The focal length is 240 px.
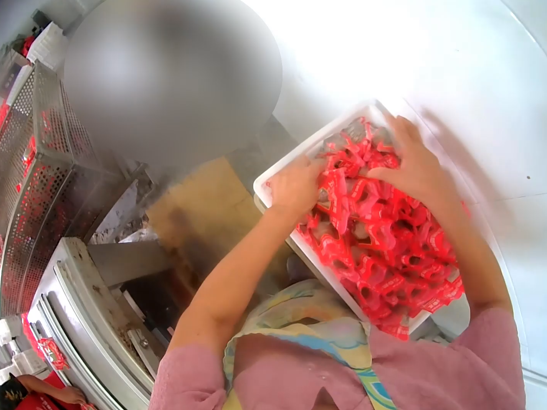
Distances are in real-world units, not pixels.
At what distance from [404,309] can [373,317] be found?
9.3cm

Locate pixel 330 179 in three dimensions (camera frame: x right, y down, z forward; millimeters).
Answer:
(100, -46, 406)

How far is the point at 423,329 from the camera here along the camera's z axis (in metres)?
1.08

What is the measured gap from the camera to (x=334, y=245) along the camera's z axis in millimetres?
416

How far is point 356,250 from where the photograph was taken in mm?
461

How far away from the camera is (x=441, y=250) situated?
1.216 feet

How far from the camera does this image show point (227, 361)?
8.65 inches

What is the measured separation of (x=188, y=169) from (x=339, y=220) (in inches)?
40.15

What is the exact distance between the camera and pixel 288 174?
38.0 centimetres

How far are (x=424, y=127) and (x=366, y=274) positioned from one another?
1.022 feet

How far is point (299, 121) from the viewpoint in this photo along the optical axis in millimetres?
999

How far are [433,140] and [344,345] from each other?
408 millimetres

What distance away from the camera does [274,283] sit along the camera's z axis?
123.7 centimetres

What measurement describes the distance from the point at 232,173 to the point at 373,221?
889 mm

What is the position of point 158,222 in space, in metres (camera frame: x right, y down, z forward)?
(-0.689, 0.101, 1.293)

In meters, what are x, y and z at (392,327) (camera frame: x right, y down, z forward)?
(0.243, 0.260, 0.401)

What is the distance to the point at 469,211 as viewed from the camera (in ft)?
1.25

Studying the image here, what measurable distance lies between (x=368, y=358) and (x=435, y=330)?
146.7 centimetres
